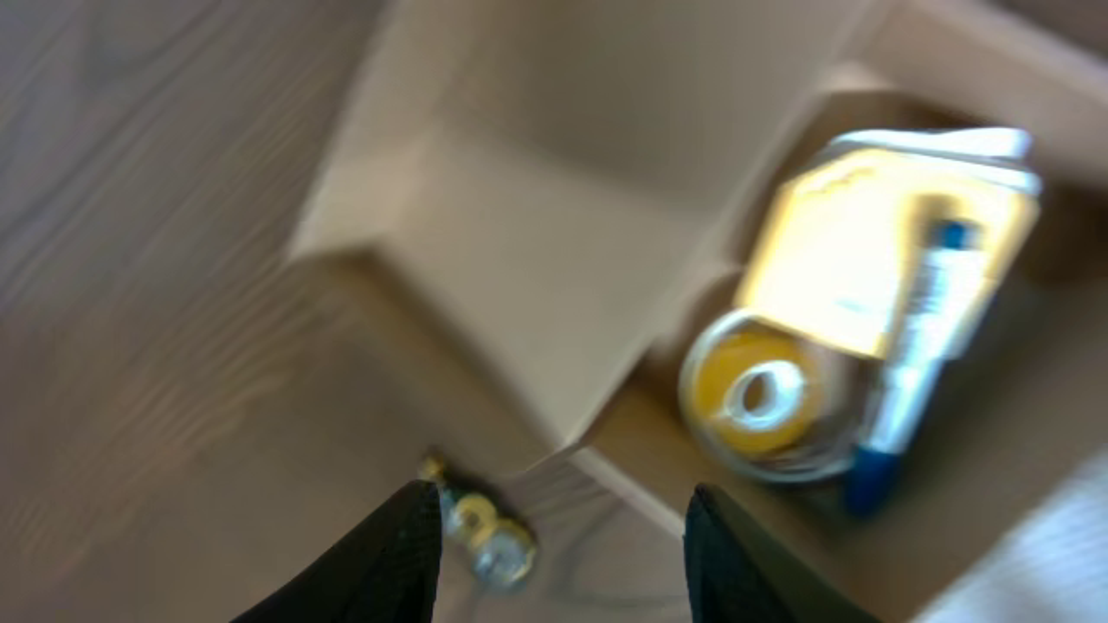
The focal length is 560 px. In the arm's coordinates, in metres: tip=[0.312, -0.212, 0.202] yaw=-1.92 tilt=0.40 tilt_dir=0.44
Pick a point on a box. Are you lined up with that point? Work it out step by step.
Box: at (575, 135)
Where the gripper would land: (670, 309)
Error right in the picture ≈ -0.053 m
Error up in the picture ≈ 0.088 m
Picture right, in the arm's axes = (cos(yaw), sin(yaw)) = (cos(-1.92), sin(-1.92)) = (-0.342, -0.940)
Picture up, in the arm's axes = (-sin(yaw), cos(yaw)) = (0.940, -0.342)
Move = error right × picture right + error up × picture up = -0.053 × (-0.342, -0.940) + 0.088 × (0.940, -0.342) = (0.101, 0.020) m
New position = tip + move = (0.312, -0.212) + (0.101, 0.020) = (0.413, -0.192) m
Length of the move = √(0.101² + 0.020²) = 0.103 m
Lined up (within 0.02 m)? 0.103 ≥ 0.02, so no
